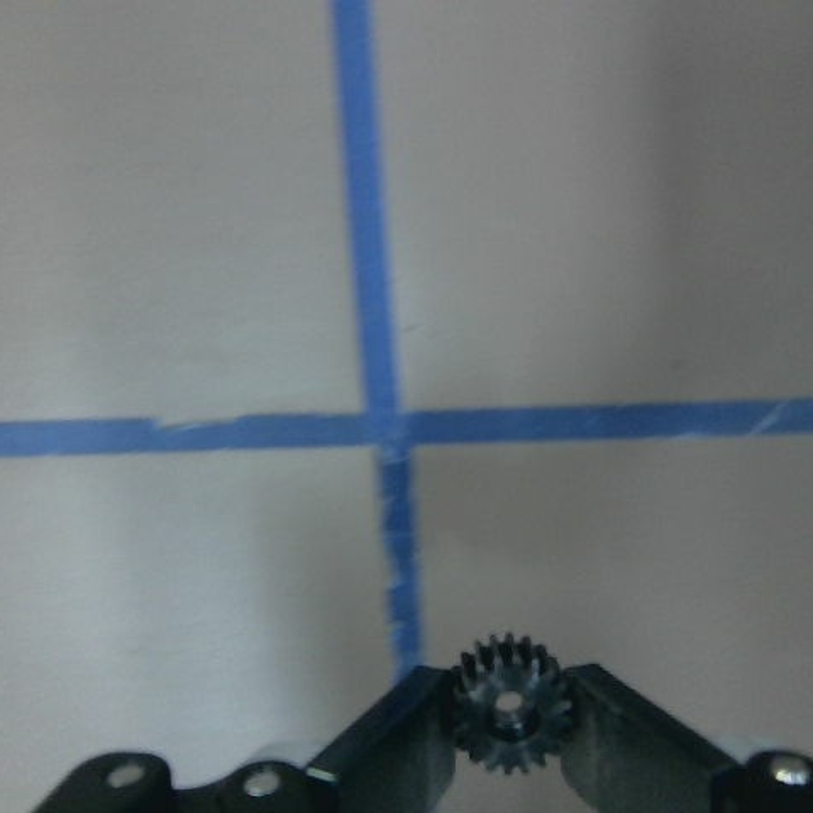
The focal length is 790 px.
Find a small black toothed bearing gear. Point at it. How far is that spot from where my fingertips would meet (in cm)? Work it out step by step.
Where the fingertips would meet: pixel (502, 691), depth: about 16.0 cm
Small black toothed bearing gear: pixel (514, 707), depth: about 13.6 cm
Ahead = object depth - fingertip depth = 13.6 - 16.0 = -2.4 cm
Right of the fingertips: about 0.0 cm
Down from the fingertips: about -0.6 cm
Straight-line distance = sqrt(ahead^2 + right^2 + down^2) = sqrt((-2.4)^2 + 0.0^2 + (-0.6)^2) = 2.5 cm
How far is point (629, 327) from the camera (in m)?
0.212
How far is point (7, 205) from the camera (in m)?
0.208
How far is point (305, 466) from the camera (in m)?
0.220
